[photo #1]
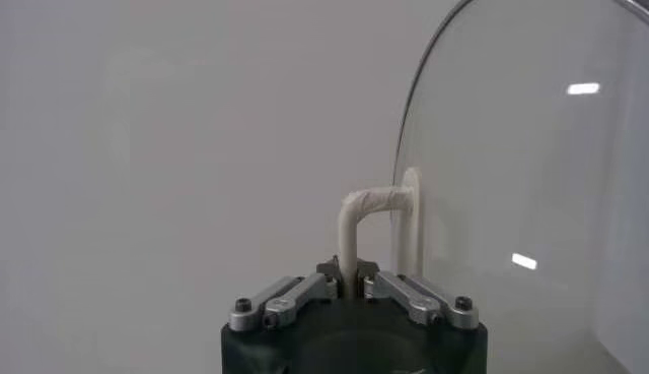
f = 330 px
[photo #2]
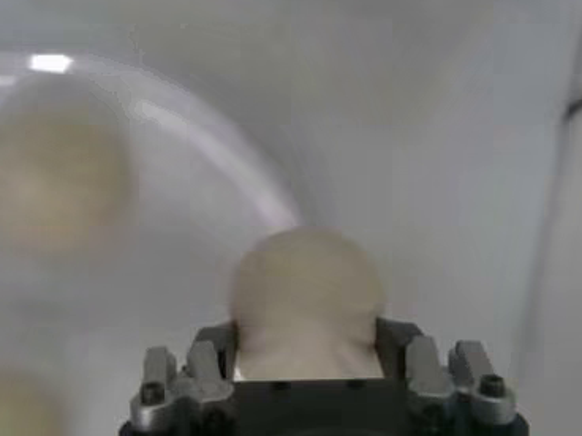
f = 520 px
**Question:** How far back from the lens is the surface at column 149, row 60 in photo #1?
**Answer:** 47.7 cm

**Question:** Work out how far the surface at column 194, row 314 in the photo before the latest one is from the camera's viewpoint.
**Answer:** 51.4 cm

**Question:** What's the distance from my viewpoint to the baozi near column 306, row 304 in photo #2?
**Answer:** 22.7 cm

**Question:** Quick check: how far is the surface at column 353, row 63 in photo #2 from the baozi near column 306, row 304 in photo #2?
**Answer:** 23.6 cm

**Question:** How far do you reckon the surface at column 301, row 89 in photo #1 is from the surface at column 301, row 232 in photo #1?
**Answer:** 20.3 cm

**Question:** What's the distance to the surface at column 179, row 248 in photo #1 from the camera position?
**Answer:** 50.9 cm

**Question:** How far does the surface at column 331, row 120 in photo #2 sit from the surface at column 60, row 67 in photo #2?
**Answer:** 18.7 cm

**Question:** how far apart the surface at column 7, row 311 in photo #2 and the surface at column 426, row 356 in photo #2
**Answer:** 25.6 cm

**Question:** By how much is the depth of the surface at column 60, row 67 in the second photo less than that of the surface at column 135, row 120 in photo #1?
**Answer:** 15.9 cm

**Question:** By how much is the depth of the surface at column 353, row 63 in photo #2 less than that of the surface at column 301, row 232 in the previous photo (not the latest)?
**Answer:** 9.1 cm

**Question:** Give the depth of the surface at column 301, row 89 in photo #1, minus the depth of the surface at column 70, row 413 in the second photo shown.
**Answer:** 14.7 cm

